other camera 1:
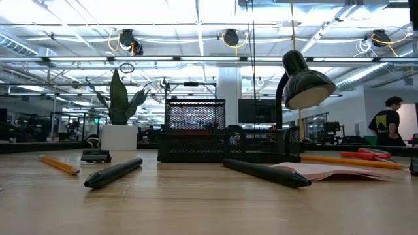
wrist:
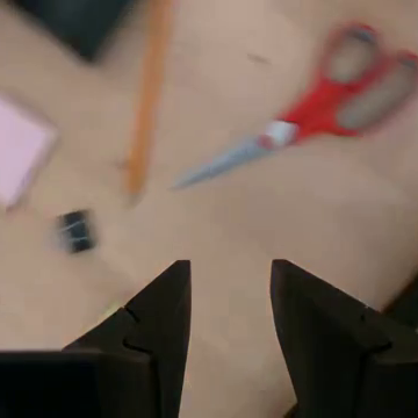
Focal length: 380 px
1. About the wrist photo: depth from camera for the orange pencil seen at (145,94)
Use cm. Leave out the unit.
29.9
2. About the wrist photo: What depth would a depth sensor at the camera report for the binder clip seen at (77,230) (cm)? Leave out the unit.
31.0
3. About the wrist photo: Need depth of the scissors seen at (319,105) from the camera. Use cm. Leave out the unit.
27.7
